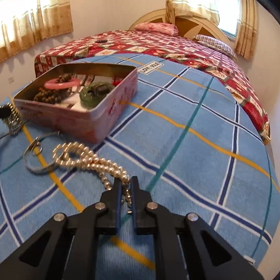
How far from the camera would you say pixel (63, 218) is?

~0.055 m

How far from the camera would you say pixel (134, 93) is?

~0.222 m

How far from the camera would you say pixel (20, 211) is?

~0.080 m

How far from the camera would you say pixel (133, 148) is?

~0.152 m

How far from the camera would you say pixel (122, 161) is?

~0.140 m

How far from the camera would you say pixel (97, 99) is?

~0.184 m

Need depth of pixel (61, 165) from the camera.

~0.129 m

